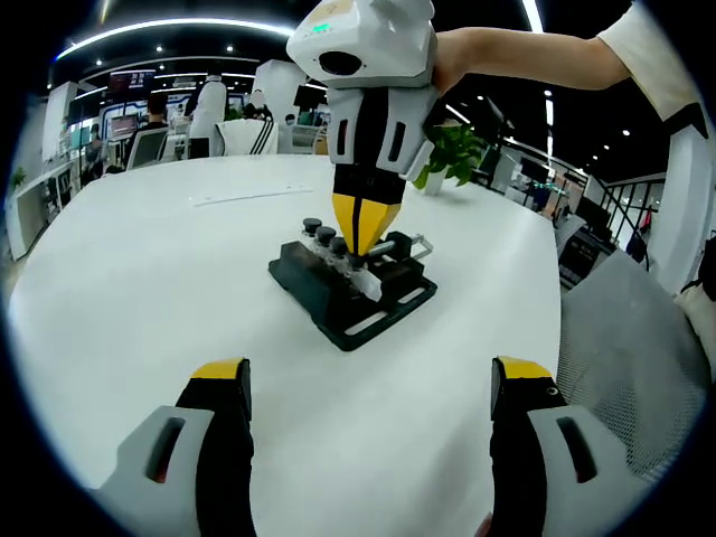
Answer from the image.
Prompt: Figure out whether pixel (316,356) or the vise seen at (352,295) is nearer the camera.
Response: pixel (316,356)

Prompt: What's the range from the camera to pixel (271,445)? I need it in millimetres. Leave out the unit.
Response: 100

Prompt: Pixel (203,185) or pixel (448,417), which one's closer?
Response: pixel (448,417)

